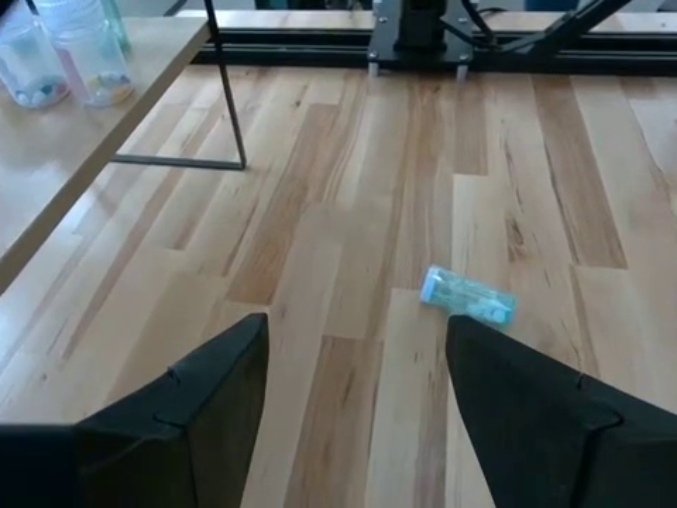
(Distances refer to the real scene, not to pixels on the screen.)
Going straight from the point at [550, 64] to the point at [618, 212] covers 23.8 centimetres.
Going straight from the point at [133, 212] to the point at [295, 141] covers 17.7 centimetres.
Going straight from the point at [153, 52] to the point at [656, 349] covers 39.5 centimetres.
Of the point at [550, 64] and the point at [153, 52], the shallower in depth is the point at [153, 52].
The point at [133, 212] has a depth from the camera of 41.9 centimetres.
